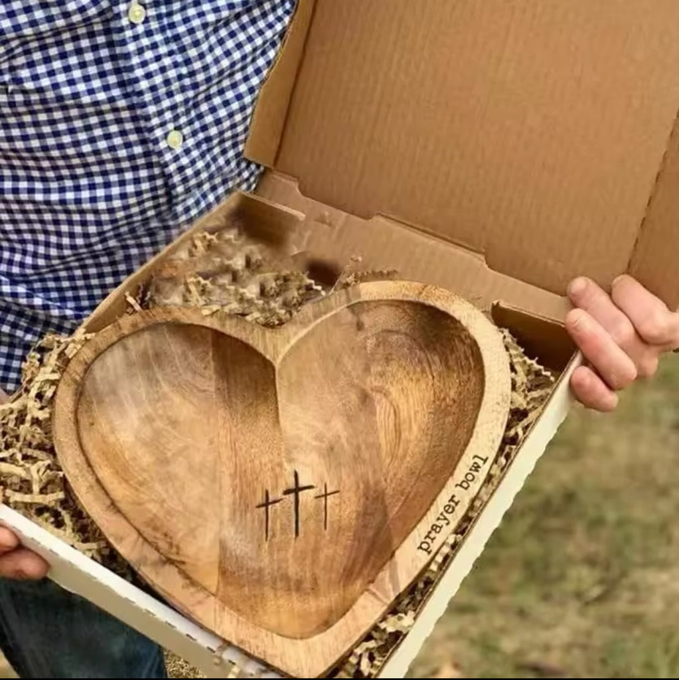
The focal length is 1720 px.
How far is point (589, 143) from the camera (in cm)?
106.5
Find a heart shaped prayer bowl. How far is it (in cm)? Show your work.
Location: (285, 458)
Edge pixels: (78, 496), (506, 414)
Size in pixels = √((506 − 78)² + (496 − 414)²) = 436 px
Physical size ≈ 24.5 cm
Distance from the camera = focal length × physical size / size in pixels = 1720 × 24.5 / 436 = 96.7 cm
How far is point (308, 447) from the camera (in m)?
0.976
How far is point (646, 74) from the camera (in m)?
1.047
